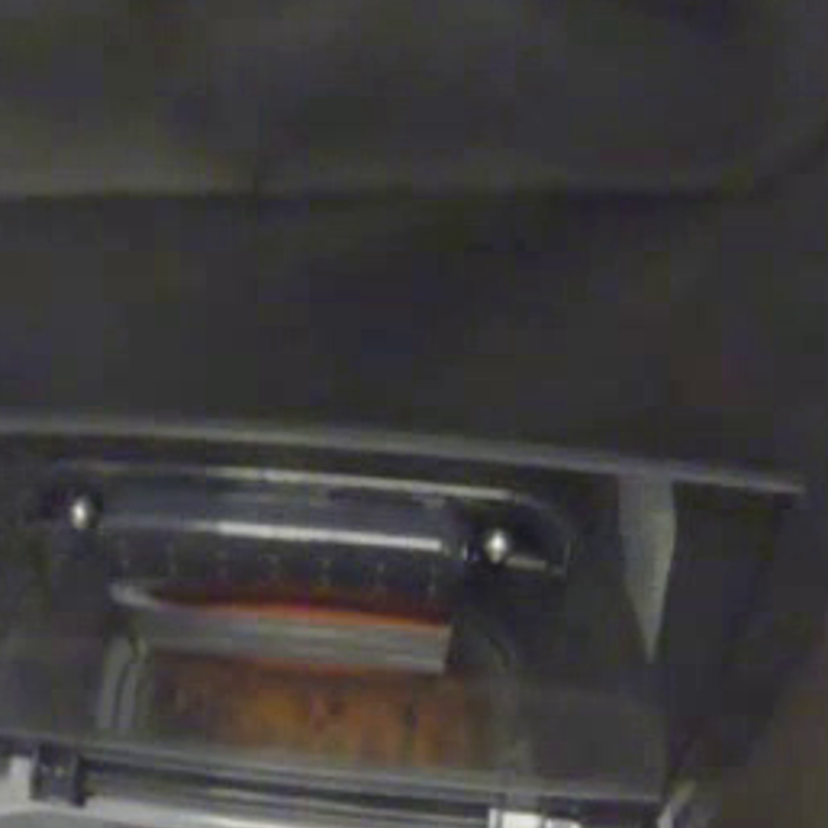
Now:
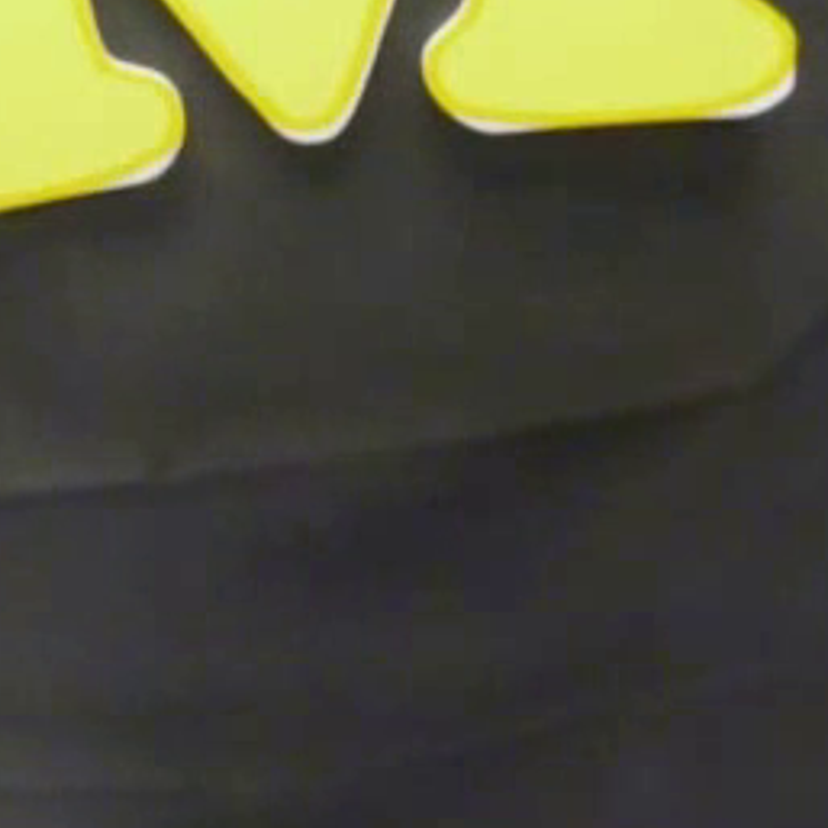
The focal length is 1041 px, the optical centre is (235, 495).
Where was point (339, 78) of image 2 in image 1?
out of view
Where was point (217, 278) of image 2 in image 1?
[331, 34]
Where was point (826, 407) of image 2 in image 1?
[807, 214]
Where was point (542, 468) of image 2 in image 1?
[569, 226]
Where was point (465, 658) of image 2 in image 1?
[490, 404]
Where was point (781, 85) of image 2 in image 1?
out of view
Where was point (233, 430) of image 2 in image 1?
[326, 159]
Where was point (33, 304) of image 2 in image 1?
[187, 40]
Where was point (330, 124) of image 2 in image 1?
out of view
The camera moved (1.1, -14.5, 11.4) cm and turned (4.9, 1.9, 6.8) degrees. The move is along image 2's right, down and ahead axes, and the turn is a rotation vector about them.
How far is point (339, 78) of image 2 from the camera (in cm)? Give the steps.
Match in image 1: out of view, so can't triangulate
Depth by eye: about 36.5 cm
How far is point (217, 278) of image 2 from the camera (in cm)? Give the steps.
Match in image 1: (331, 34)
Lens distortion: too large to triangulate
Depth by eye: about 43.0 cm
